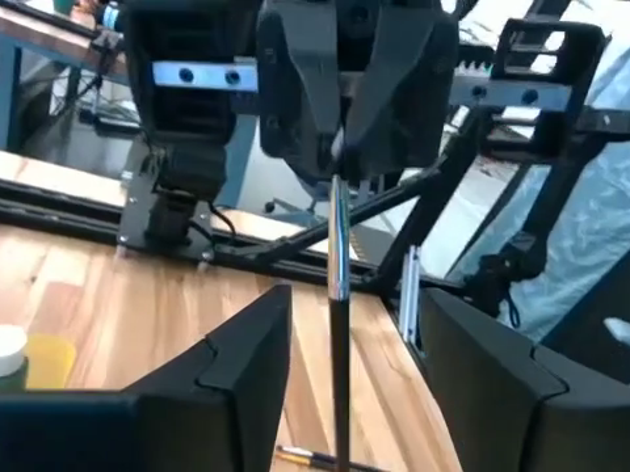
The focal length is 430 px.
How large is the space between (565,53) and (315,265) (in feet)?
1.884

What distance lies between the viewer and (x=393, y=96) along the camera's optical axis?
147 millimetres

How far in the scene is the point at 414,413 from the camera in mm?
527

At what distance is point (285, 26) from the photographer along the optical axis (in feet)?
0.509

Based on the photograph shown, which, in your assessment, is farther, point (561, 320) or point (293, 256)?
point (561, 320)

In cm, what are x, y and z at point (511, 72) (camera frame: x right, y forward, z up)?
(8.1, 17.5, 6.8)

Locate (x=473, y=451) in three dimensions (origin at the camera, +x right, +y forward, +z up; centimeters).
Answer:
(2.9, 7.8, -4.0)

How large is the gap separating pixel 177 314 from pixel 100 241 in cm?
15.4

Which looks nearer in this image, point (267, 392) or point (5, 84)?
point (267, 392)

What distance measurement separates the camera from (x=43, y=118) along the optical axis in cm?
205.5

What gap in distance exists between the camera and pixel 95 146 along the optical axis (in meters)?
2.352

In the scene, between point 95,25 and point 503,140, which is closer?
point 503,140

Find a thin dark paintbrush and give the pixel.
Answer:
[340, 302]

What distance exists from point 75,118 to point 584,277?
2.789m

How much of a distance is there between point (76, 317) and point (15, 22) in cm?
124.1

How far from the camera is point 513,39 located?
0.163m

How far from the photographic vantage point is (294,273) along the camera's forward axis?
673 mm

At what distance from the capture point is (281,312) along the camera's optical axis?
8.8 centimetres
